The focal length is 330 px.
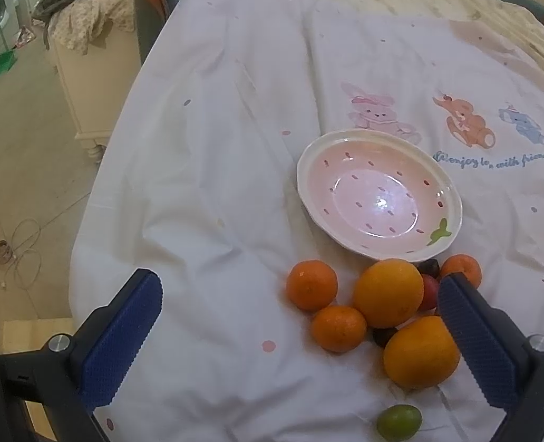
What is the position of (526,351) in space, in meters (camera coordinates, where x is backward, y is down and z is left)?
(-0.057, 0.035, -0.061)

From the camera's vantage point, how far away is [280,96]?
1.496ft

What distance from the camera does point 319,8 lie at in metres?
0.67

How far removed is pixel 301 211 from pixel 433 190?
17.6 cm

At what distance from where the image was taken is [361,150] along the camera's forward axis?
40.2 cm

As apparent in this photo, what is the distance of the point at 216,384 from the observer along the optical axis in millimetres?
211

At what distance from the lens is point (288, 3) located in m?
0.67

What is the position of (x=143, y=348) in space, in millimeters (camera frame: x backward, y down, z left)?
(-222, 100, 99)

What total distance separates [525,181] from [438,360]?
1.161ft

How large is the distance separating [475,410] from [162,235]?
12.34 inches

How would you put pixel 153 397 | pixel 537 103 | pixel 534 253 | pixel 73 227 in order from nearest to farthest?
pixel 153 397 < pixel 534 253 < pixel 537 103 < pixel 73 227

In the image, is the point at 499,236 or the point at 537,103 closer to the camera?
the point at 499,236

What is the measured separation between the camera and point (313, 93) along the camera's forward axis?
473 millimetres

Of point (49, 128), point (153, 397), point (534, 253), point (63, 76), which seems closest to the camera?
point (153, 397)

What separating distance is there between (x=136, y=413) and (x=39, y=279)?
81.3cm

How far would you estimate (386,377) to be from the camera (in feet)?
0.76

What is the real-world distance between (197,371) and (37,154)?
4.234ft

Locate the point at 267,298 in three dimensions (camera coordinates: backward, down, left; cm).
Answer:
(-27.1, 6.6, 0.4)

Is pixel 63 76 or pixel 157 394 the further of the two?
pixel 63 76

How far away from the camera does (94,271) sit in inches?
11.28

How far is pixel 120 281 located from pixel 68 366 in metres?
0.23

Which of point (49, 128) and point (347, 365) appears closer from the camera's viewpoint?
point (347, 365)

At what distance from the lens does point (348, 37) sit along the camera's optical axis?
0.61m
